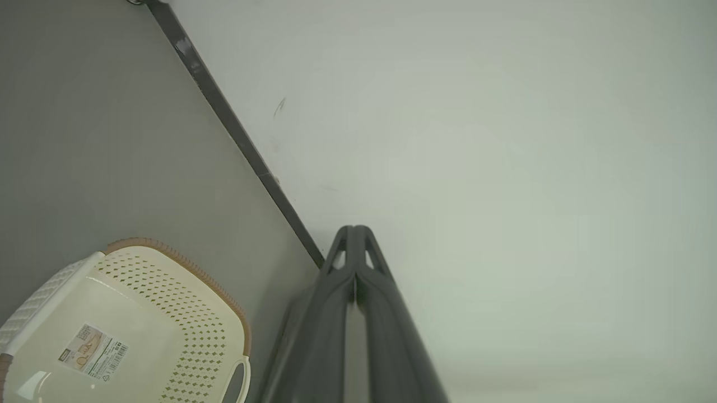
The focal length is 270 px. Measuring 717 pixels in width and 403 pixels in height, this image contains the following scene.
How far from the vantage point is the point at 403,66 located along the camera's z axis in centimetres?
40.9

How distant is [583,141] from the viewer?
411 mm

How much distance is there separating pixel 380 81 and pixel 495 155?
0.228 m

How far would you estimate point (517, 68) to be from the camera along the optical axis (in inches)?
14.77

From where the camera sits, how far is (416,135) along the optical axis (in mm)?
464

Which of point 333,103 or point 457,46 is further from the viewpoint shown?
point 333,103

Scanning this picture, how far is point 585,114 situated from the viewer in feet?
1.277

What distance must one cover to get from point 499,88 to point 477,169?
136 mm

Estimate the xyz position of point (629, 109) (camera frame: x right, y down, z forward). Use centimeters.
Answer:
(39.7, -15.2, 37.5)

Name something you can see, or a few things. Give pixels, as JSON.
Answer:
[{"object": "printed label", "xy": [92, 350]}]

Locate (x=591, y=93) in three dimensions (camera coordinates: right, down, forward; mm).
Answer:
(335, -173, 373)

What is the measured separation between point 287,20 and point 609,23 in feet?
1.452

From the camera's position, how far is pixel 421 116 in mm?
444

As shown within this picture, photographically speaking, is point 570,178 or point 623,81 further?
point 570,178

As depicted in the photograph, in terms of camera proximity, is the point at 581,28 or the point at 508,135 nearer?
the point at 581,28

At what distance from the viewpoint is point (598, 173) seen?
17.07 inches

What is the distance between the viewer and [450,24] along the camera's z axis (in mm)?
364

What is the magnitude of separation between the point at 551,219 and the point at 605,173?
0.379ft
